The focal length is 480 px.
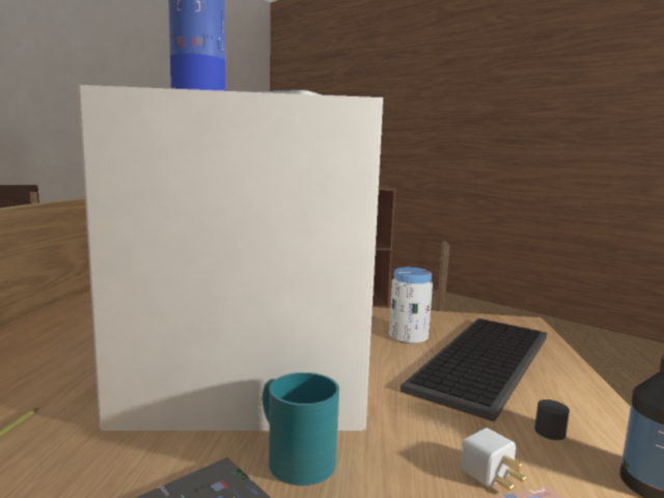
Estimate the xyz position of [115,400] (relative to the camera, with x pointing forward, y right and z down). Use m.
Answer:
(0.548, -0.248, 0.174)

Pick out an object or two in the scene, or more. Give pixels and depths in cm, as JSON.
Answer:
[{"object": "plug", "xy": [490, 459], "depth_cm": 46.9}, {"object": "mug", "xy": [302, 426], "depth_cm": 46.0}, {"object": "cylinder", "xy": [552, 419], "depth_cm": 56.2}, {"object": "jar", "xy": [411, 305], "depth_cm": 82.7}]

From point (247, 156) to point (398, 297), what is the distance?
1.412 ft

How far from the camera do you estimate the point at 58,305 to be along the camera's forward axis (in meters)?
0.99

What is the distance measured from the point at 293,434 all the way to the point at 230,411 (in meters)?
0.12

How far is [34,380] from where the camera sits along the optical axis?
668mm

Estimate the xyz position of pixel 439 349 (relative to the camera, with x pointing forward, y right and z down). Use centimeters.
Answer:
(82.9, 18.6, 17.4)

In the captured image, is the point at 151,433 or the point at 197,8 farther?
the point at 151,433

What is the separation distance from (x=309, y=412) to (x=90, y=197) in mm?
317

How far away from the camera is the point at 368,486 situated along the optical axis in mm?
475

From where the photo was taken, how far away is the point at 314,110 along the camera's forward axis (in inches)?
19.68

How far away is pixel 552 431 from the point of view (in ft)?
1.85

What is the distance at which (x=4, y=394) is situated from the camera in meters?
0.63

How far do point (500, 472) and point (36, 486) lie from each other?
1.491ft

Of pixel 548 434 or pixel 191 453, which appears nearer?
pixel 191 453

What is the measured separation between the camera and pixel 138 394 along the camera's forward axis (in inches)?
21.58

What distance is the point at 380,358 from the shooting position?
0.78m

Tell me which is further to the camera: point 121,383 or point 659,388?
point 121,383
